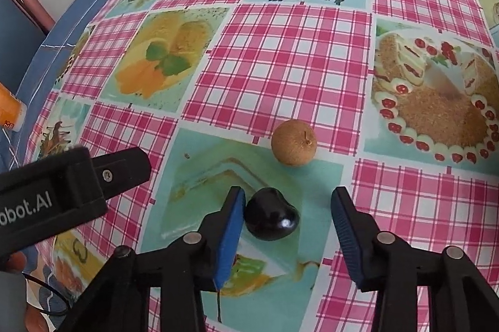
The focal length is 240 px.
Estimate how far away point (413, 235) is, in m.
0.111
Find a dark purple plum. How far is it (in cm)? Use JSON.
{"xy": [272, 214], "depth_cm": 11.0}
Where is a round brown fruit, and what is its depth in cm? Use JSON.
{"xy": [294, 142], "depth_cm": 12.0}
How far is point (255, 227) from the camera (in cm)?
11.2
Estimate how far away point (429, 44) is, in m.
0.155
